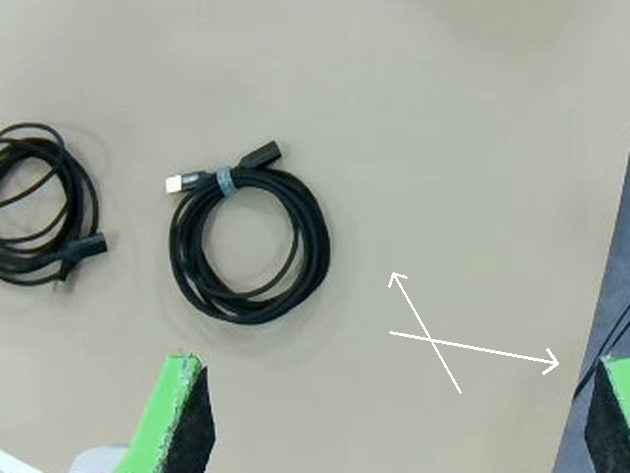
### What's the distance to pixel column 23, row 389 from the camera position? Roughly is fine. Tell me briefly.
It's roughly 54 centimeters from the lens.

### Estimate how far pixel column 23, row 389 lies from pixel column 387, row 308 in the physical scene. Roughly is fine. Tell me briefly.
I'd say 32 centimeters.

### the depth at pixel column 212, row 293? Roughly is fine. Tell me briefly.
Depth: 52 centimeters.

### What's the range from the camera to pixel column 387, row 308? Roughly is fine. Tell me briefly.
52 centimeters, roughly.

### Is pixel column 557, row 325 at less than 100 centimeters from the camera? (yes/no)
Yes

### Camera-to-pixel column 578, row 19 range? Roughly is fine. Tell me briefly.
Pixel column 578, row 19 sits about 54 centimeters away.

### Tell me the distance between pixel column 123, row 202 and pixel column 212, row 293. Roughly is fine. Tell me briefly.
My estimate is 12 centimeters.

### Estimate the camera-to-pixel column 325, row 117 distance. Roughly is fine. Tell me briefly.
55 centimeters.

